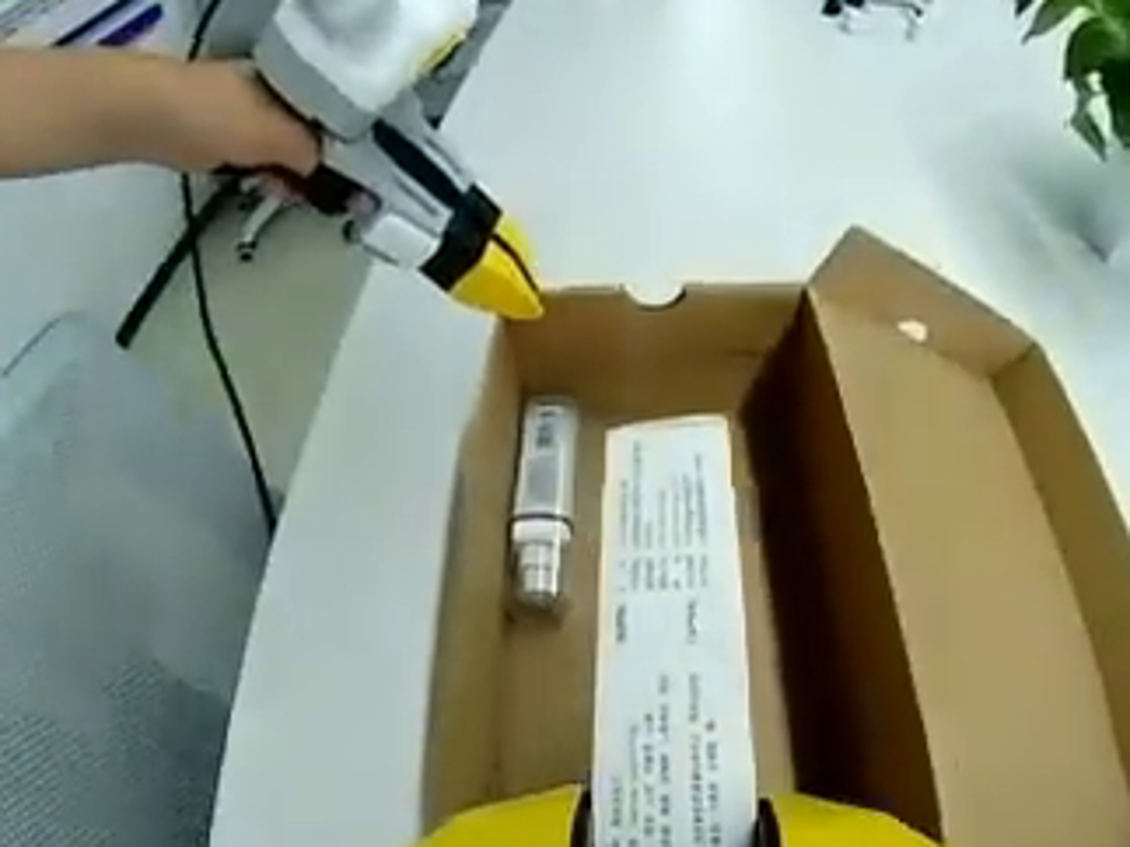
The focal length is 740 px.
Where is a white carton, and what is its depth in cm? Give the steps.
Location: (676, 701)
Opposite edges: (596, 707), (750, 707)
Apparent size = 750 - 596 = 154 px
True size ≈ 2.6 cm
Distance = focal length * true size / apparent size = 740 * 2.6 / 154 = 12.5 cm
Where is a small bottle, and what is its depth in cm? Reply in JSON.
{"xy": [547, 512], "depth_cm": 34.1}
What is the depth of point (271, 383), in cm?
150.7
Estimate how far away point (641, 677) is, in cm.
12.4
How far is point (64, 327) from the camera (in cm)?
25.1
